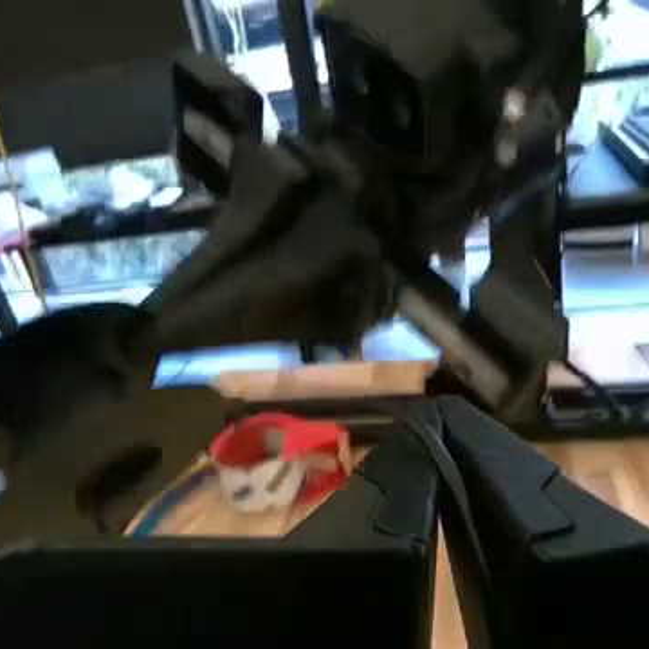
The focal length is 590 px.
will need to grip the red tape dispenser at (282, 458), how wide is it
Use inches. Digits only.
4.7
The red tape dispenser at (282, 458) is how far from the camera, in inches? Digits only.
20.9
